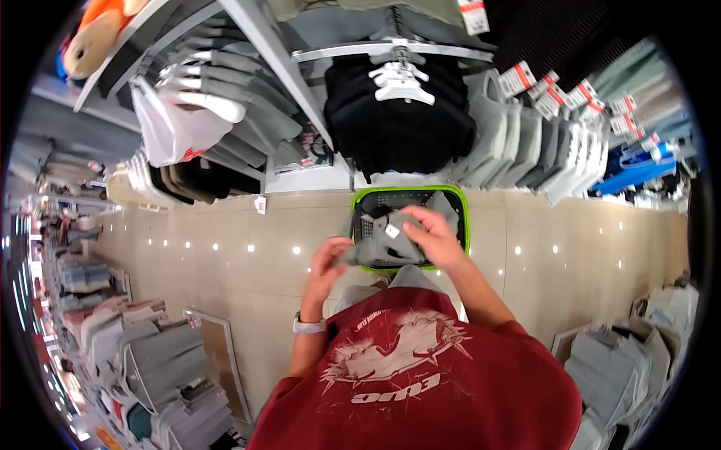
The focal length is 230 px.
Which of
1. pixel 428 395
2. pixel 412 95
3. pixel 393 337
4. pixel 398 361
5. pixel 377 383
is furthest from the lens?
pixel 412 95

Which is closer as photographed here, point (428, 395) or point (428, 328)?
point (428, 395)

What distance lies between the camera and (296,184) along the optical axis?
58.57 inches

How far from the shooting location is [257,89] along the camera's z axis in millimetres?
490

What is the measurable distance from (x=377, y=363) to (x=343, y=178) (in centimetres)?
122.2

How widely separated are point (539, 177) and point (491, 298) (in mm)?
658

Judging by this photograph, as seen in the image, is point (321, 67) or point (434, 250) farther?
point (321, 67)

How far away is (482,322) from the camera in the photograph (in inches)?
13.23

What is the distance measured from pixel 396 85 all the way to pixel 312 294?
532 mm

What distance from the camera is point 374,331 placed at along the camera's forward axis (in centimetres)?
38.2

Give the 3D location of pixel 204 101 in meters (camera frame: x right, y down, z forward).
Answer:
(-0.362, -0.305, 0.391)

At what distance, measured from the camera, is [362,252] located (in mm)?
409

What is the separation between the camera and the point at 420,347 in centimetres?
29.2

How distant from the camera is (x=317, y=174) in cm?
143.4

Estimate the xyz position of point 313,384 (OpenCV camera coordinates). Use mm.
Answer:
(-66, 232, 282)

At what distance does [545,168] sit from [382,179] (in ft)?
2.927

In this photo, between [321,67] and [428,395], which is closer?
[428,395]

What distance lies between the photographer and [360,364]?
0.323m

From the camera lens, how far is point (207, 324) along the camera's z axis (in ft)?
5.161

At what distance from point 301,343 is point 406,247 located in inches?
10.75

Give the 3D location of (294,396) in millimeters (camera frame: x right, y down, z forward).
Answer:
(-89, 235, 252)

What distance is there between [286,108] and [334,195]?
0.866 metres

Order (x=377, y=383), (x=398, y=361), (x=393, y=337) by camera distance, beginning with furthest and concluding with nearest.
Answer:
(x=393, y=337) > (x=398, y=361) > (x=377, y=383)
